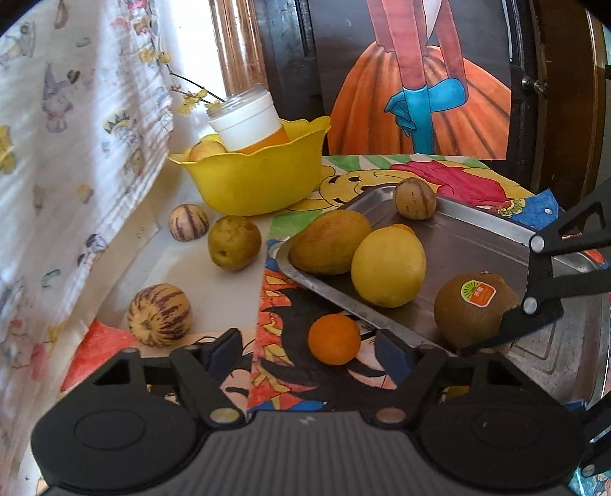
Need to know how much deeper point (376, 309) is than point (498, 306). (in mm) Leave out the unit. 75
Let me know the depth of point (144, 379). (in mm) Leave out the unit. 72
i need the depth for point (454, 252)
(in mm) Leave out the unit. 246
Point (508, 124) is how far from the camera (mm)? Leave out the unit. 643
